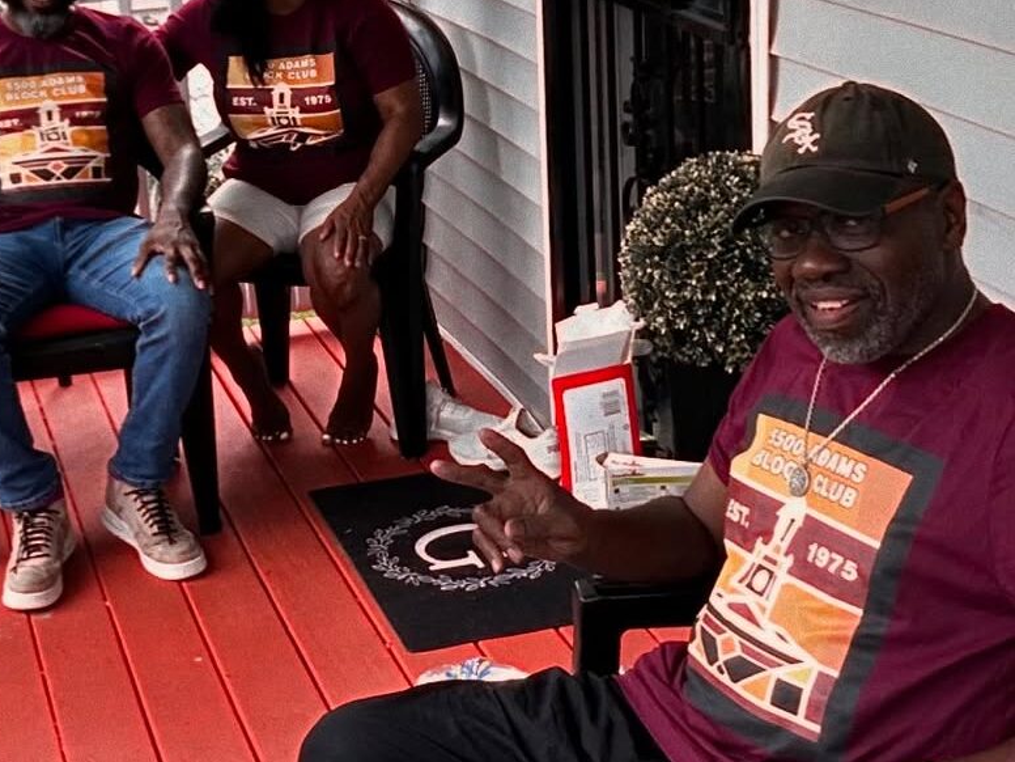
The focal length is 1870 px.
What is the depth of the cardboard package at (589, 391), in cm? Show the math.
Endpoints: (588, 304), (594, 507)
True size ≈ 31.0 cm
Apparent size = √((594 − 588)² + (507 − 304)²) = 203 px
Distance from the camera = focal length × true size ÷ apparent size = 1870 × 31.0 ÷ 203 = 285.6 cm
